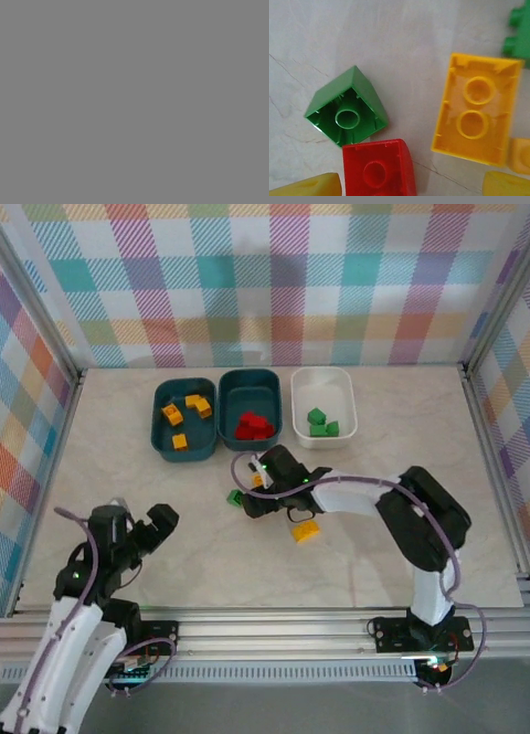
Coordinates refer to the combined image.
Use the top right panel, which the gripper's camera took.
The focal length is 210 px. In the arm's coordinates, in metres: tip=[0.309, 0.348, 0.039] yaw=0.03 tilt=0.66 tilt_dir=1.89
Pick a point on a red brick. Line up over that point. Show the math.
Red brick: at (380, 184)
Spot straight below the gripper: (416, 178)
Gap right in the picture ≈ -0.016 m
Gap up in the picture ≈ -0.002 m
Picture right, in the arm's axes = (cos(yaw), sin(yaw)) = (cos(0.03), sin(0.03)) = (1.000, 0.030)
Picture up, in the arm's axes = (-sin(yaw), cos(yaw)) = (-0.030, 1.000)
Move = gap right × picture right + gap up × picture up = -0.016 × (1.000, 0.030) + (-0.002) × (-0.030, 1.000) = (-0.016, -0.002) m
New position = tip + move = (0.309, 0.348) + (-0.016, -0.002) = (0.293, 0.346) m
Distance to move = √((-0.016)² + (-0.002)²) = 0.016 m
Lined up already (within 0.02 m)? 0.016 < 0.02, so yes
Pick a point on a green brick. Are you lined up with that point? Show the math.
Green brick: at (348, 107)
Spot straight below the gripper: (416, 178)
Gap right in the picture ≈ -0.034 m
Gap up in the picture ≈ 0.037 m
Picture right, in the arm's axes = (cos(yaw), sin(yaw)) = (cos(0.03), sin(0.03)) = (1.000, 0.030)
Picture up, in the arm's axes = (-sin(yaw), cos(yaw)) = (-0.030, 1.000)
Move = gap right × picture right + gap up × picture up = -0.034 × (1.000, 0.030) + 0.037 × (-0.030, 1.000) = (-0.035, 0.036) m
New position = tip + move = (0.309, 0.348) + (-0.035, 0.036) = (0.274, 0.384) m
Distance to move = √((-0.035)² + 0.036²) = 0.050 m
Lined up (within 0.02 m)? 0.050 ≥ 0.02, so no
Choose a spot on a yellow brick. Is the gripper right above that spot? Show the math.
Yellow brick: at (478, 115)
Spot straight below the gripper: (416, 178)
Gap right in the picture ≈ 0.031 m
Gap up in the picture ≈ 0.030 m
Picture right, in the arm's axes = (cos(yaw), sin(yaw)) = (cos(0.03), sin(0.03)) = (1.000, 0.030)
Picture up, in the arm's axes = (-sin(yaw), cos(yaw)) = (-0.030, 1.000)
Move = gap right × picture right + gap up × picture up = 0.031 × (1.000, 0.030) + 0.030 × (-0.030, 1.000) = (0.030, 0.031) m
New position = tip + move = (0.309, 0.348) + (0.030, 0.031) = (0.339, 0.379) m
Distance to move = √(0.030² + 0.031²) = 0.043 m
Lined up (within 0.02 m)? 0.043 ≥ 0.02, so no
